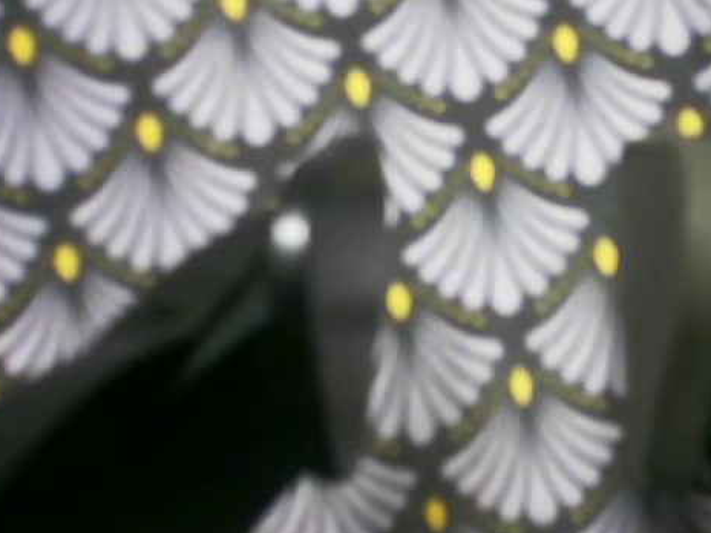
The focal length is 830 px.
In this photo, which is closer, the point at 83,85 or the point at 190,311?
the point at 190,311

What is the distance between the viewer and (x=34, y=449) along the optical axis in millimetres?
68

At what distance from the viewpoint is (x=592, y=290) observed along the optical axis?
14.7 cm

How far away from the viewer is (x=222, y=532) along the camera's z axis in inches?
3.69

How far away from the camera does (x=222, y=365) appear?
0.281 ft

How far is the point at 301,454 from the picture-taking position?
0.104 metres

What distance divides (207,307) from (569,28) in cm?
9.2

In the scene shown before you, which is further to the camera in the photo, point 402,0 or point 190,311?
point 402,0

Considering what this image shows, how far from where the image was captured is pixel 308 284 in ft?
0.304

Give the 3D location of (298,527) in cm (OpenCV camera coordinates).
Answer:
(-1.0, 4.8, 15.9)

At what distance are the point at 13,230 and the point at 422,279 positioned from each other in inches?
2.96

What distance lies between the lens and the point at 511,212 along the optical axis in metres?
0.149

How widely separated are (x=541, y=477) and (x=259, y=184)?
0.244 feet

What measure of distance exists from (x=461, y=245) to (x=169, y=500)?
8.1 centimetres

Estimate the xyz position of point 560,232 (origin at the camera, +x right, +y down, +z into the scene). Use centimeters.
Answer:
(3.7, -0.6, 14.8)

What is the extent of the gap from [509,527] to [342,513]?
31 millimetres

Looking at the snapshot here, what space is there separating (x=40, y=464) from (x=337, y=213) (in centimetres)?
4.3

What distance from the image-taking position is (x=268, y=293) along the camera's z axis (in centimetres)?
9.1

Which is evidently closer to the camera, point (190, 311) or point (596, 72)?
point (190, 311)

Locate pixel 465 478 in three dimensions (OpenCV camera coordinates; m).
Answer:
(0.021, 0.039, 0.153)

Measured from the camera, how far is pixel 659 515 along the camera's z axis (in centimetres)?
14.7
